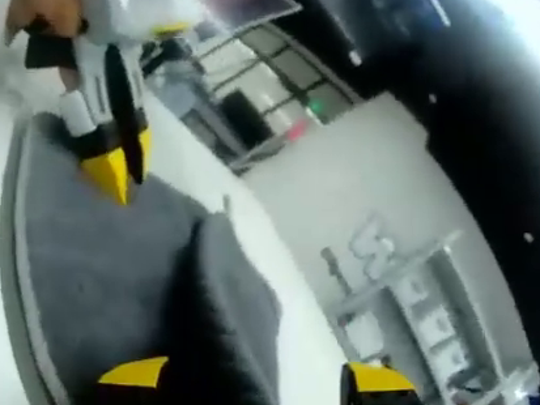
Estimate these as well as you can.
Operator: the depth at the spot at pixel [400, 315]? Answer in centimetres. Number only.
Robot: 234.9
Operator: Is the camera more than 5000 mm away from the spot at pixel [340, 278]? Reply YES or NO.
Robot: NO.
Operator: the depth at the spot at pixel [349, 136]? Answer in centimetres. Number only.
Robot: 296.5
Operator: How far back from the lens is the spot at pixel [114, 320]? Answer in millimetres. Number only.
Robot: 117
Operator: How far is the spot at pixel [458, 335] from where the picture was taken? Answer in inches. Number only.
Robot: 82.5
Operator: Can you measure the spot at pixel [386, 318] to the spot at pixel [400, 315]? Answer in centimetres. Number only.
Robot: 15.1
